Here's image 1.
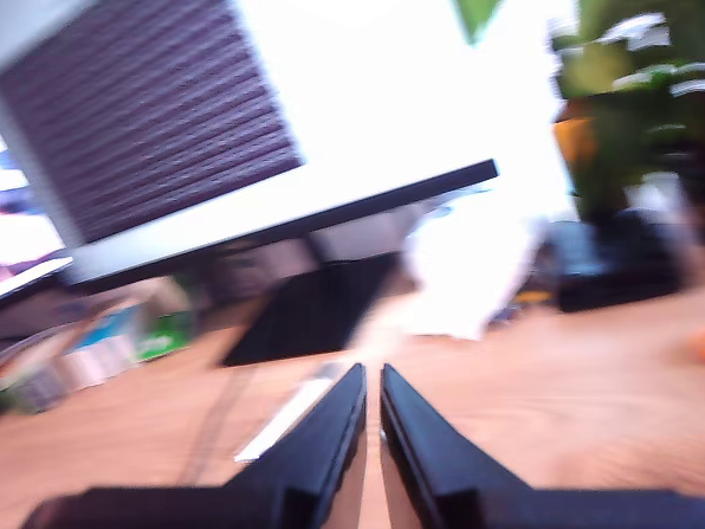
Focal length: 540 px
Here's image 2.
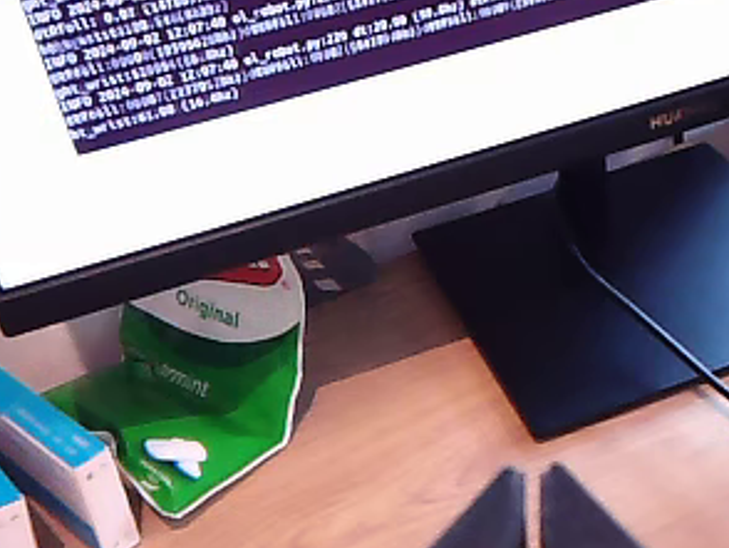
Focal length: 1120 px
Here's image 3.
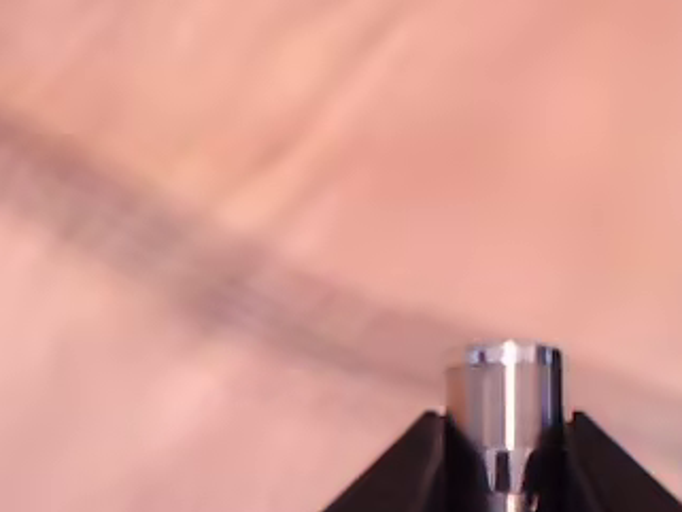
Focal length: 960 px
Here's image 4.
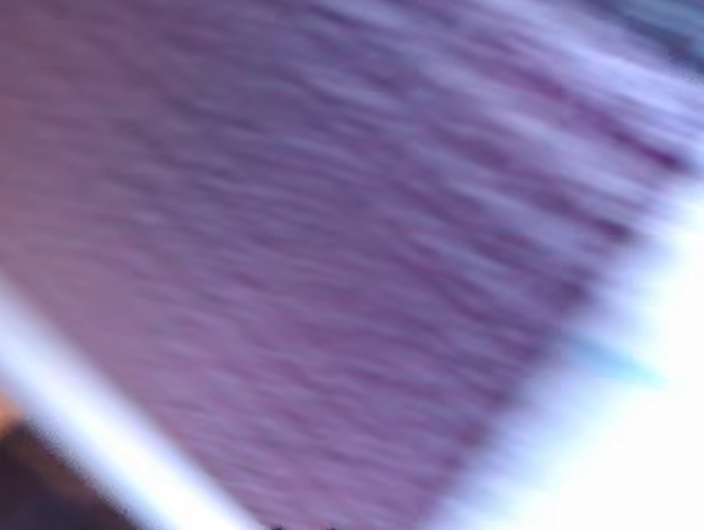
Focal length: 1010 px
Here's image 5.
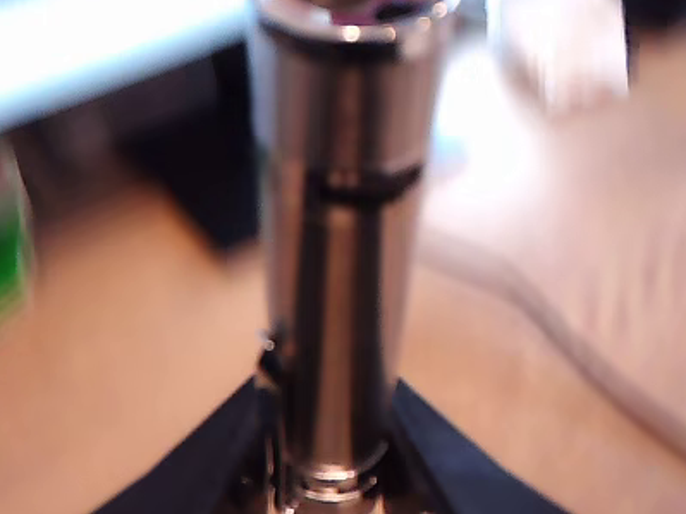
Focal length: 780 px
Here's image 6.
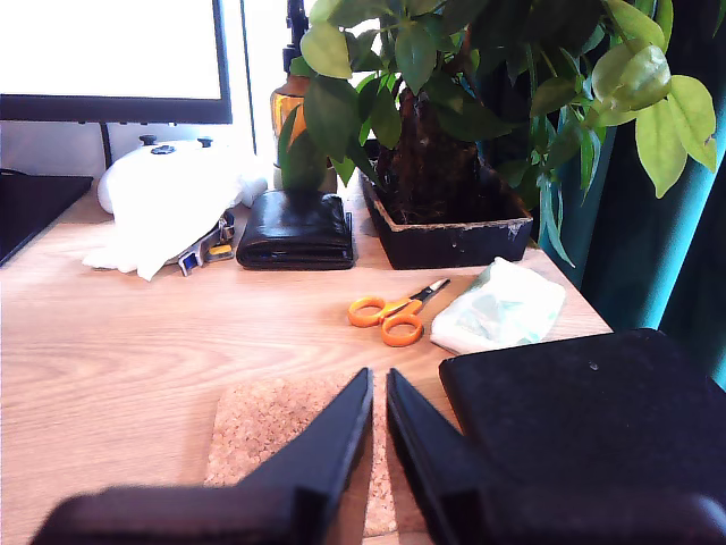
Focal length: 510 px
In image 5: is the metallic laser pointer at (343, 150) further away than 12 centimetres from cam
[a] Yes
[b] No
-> [b] No
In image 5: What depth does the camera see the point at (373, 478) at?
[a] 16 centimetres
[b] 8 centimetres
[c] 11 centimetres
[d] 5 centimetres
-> [c] 11 centimetres
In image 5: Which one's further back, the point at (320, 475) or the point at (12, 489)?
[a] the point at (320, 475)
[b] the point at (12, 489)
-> [b] the point at (12, 489)
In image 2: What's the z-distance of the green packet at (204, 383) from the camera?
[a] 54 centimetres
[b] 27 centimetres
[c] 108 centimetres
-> [a] 54 centimetres
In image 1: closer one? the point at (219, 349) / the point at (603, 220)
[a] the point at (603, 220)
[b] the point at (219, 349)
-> [a] the point at (603, 220)
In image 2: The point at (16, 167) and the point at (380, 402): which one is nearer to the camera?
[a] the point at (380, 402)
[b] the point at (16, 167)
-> [b] the point at (16, 167)
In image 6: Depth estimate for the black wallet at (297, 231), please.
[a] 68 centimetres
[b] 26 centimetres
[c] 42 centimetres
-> [c] 42 centimetres
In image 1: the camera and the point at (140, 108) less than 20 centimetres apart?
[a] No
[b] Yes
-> [a] No
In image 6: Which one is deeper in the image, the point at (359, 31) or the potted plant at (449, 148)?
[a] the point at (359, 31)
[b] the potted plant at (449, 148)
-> [b] the potted plant at (449, 148)
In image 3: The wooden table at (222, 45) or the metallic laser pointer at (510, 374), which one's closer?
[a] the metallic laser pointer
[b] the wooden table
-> [a] the metallic laser pointer
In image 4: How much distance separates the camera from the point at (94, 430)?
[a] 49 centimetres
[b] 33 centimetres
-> [b] 33 centimetres
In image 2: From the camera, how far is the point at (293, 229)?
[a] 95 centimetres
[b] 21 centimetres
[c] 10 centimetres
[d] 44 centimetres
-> [d] 44 centimetres
